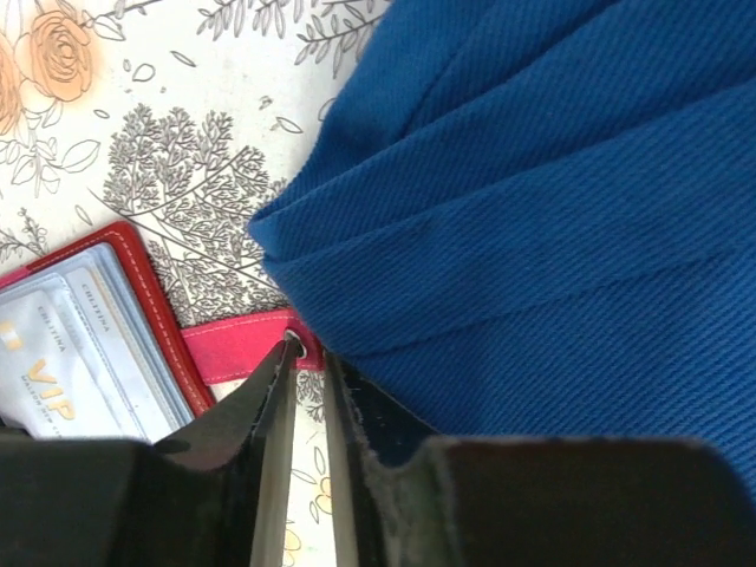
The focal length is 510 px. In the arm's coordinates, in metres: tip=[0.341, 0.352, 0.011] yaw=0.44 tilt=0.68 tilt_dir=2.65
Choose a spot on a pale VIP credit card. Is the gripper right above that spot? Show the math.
Pale VIP credit card: at (13, 339)
Where the gripper would land: (313, 347)
Offset right in the image: about -0.123 m
Offset up in the image: about -0.016 m
Image right, in the arm's axes = (cos(yaw), sin(yaw)) = (cos(0.44), sin(0.44)) = (0.905, 0.426)
Image up, in the arm's axes = (-sin(yaw), cos(yaw)) = (-0.426, 0.905)
Move = offset right * image right + offset up * image up = -0.123 * (0.905, 0.426) + (-0.016) * (-0.426, 0.905) = (-0.104, -0.067) m
Target = tip + move = (0.341, 0.352) + (-0.104, -0.067) = (0.237, 0.285) m
Length of the move = sqrt((-0.104)^2 + (-0.067)^2) = 0.124 m
Lined up (within 0.02 m)? 0.124 >= 0.02, so no
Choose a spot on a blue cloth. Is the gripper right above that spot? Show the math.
Blue cloth: at (530, 233)
Where the gripper would land: (313, 347)
Offset right in the image: about 0.056 m
Offset up in the image: about 0.047 m
Image right, in the arm's axes = (cos(yaw), sin(yaw)) = (cos(0.44), sin(0.44)) = (0.905, 0.426)
Image up, in the arm's axes = (-sin(yaw), cos(yaw)) = (-0.426, 0.905)
Move = offset right * image right + offset up * image up = 0.056 * (0.905, 0.426) + 0.047 * (-0.426, 0.905) = (0.031, 0.066) m
Target = tip + move = (0.341, 0.352) + (0.031, 0.066) = (0.372, 0.418) m
Length of the move = sqrt(0.031^2 + 0.066^2) = 0.073 m
Lined up (within 0.02 m)? 0.073 >= 0.02, so no
